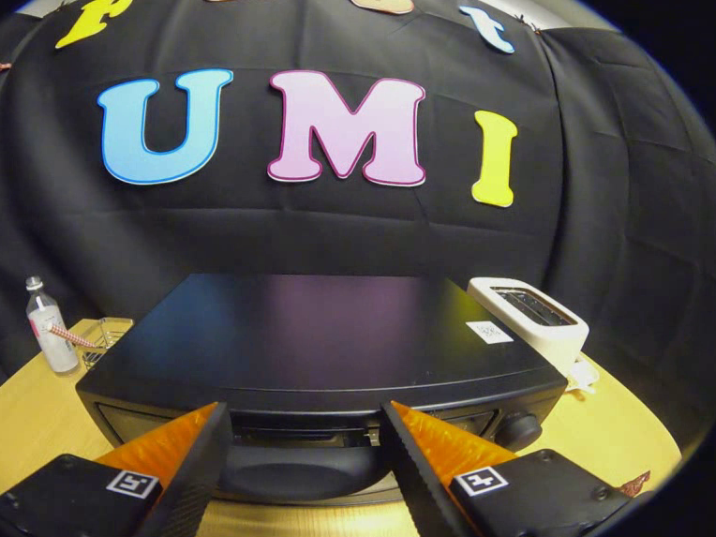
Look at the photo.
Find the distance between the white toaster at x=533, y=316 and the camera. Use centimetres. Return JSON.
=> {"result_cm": 35.8}
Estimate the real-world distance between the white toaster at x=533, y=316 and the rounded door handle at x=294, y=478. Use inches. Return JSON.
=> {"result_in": 14.4}
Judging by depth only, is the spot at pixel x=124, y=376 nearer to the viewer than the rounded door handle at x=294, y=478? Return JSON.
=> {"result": false}
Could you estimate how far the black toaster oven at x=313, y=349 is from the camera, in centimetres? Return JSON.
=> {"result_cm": 19.3}
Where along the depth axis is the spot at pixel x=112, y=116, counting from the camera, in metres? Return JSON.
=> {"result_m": 0.428}
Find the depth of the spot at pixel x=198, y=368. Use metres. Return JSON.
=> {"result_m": 0.155}
